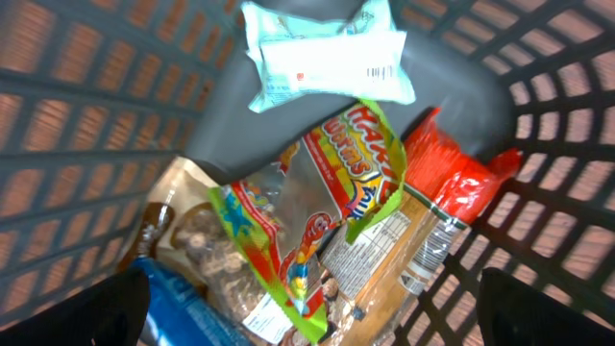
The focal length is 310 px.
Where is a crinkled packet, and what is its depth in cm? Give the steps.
Position in the image: (328, 187)
Opposite edges: (255, 270), (399, 182)
Size in the image = √((399 − 255)² + (270 − 182)²) = 169 px
True size ≈ 12.1 cm
Depth = focal length × true size / size in the image = 310 × 12.1 / 169 = 22.2 cm
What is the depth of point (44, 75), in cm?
12.7
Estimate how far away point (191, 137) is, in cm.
25.8
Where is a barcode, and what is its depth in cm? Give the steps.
Position in the image: (432, 253)
Opposite edges: (423, 267), (450, 224)
Size in the image = √((450 − 423)² + (267 − 224)²) = 51 px
True size ≈ 3.7 cm
Depth = focal length × true size / size in the image = 310 × 3.7 / 51 = 22.5 cm
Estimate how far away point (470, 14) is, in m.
0.187
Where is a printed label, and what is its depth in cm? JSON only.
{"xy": [267, 322], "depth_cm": 25.2}
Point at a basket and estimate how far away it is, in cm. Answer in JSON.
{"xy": [111, 62], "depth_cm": 15.2}
